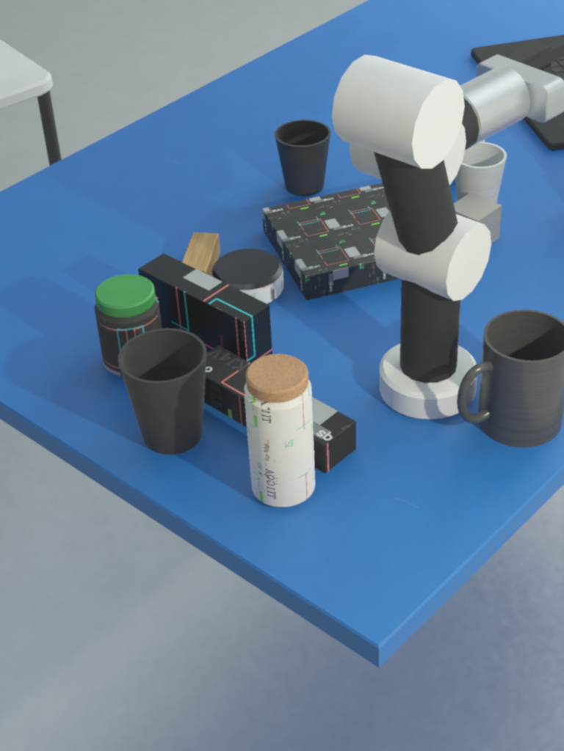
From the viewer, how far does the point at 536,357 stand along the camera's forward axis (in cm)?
134.5

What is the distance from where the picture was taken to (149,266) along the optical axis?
57.34 inches

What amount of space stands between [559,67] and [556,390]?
0.845 metres

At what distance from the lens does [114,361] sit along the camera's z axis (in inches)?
55.83

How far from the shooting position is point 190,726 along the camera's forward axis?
75.39 inches

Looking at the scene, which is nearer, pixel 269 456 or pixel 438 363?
pixel 269 456

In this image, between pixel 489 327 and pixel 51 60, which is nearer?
pixel 489 327

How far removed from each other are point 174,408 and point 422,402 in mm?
260

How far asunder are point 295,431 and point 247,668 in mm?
892

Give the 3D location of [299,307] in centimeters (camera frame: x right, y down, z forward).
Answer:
(2.1, -8.0, 152.4)

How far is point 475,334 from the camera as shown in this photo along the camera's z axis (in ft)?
4.820

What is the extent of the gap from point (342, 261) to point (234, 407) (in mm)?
275

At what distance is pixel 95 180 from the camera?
5.833 ft

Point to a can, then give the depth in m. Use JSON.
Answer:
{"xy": [251, 273], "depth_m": 1.522}

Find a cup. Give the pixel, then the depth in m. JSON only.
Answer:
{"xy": [303, 155], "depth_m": 1.671}

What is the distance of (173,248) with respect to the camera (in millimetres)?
1636

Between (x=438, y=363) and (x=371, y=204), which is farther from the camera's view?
(x=371, y=204)

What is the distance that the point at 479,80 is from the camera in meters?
1.314

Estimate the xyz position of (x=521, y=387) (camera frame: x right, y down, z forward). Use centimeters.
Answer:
(23.6, 1.2, 126.9)
